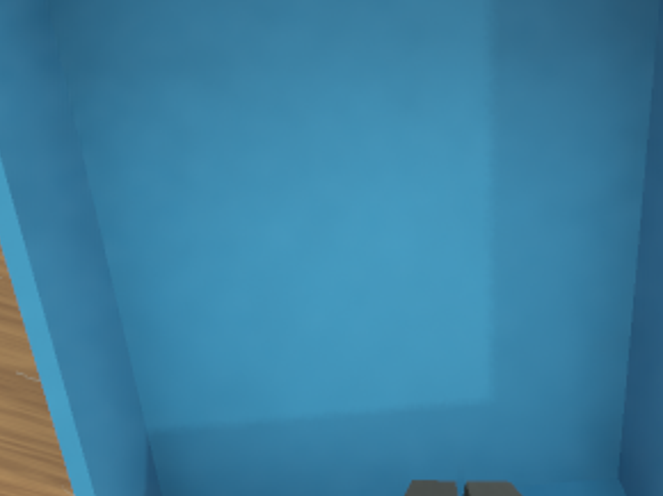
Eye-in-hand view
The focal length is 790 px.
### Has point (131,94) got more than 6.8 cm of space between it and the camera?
Yes.

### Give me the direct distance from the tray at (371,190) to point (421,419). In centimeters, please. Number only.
6.2

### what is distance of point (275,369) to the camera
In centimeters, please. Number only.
18.5

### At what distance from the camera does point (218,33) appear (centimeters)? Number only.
14.7

